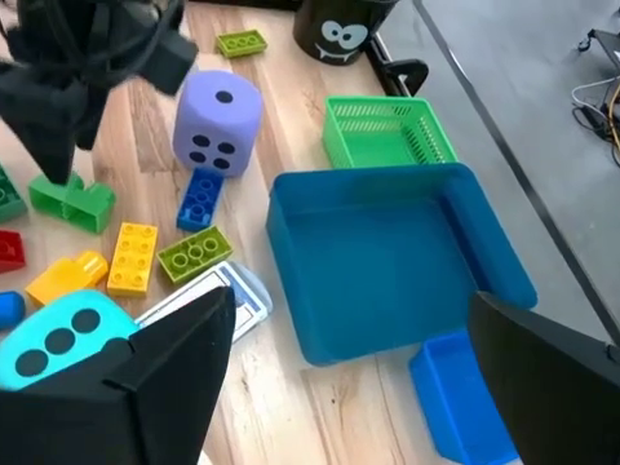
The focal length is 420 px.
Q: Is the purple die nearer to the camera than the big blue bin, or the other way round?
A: I'd say the purple die.
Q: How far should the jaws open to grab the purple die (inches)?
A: Approximately 3.1 inches.
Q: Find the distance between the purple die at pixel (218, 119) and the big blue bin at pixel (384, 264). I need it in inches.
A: They're about 9.3 inches apart.
